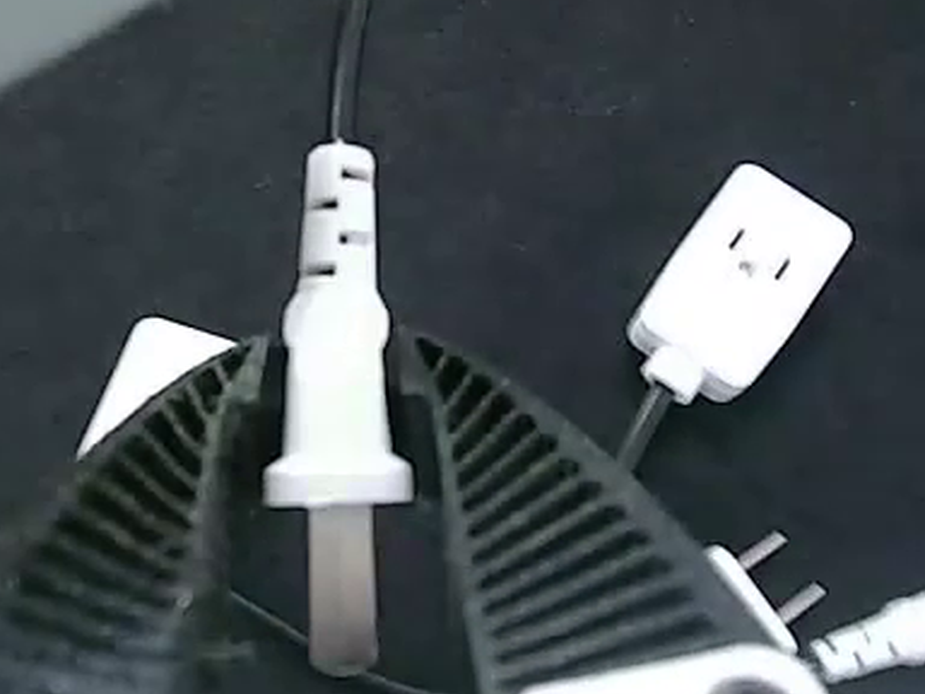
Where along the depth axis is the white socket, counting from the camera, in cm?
24.3 cm
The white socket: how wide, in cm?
3.0 cm
